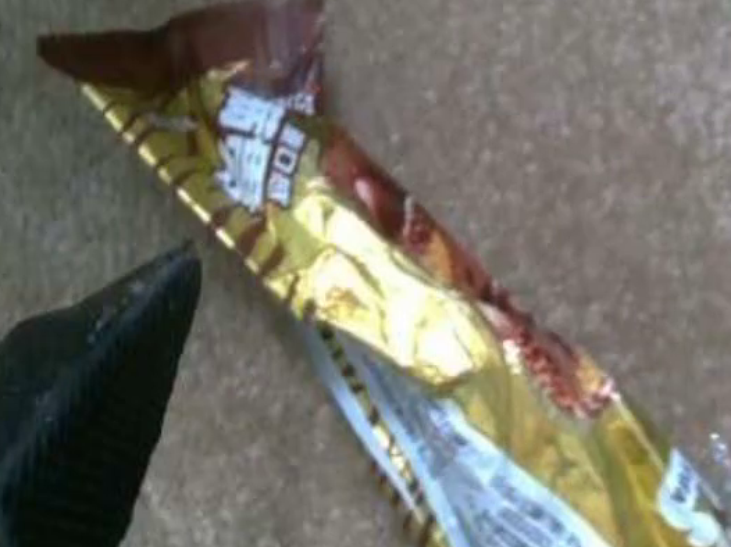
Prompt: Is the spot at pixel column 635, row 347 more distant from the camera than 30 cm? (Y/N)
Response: N

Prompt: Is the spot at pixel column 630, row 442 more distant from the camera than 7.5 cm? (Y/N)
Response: Y

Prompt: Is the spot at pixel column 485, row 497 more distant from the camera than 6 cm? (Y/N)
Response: Y

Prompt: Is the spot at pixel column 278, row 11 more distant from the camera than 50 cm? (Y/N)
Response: N

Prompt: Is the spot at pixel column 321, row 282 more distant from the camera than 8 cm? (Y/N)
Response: Y

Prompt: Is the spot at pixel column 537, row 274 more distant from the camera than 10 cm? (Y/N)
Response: Y

